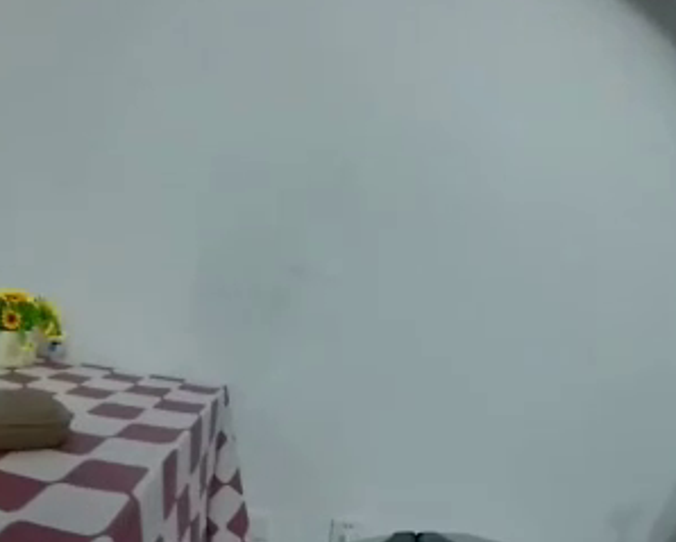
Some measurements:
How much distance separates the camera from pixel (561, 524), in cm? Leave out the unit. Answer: 80.6
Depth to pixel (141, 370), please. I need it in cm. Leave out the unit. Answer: 77.5
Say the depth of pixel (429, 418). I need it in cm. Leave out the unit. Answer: 81.7
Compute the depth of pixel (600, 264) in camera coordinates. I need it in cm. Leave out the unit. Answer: 91.9
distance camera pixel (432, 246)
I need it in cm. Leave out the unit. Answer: 86.8
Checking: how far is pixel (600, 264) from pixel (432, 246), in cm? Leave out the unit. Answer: 59.1
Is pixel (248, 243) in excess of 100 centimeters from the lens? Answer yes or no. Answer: no
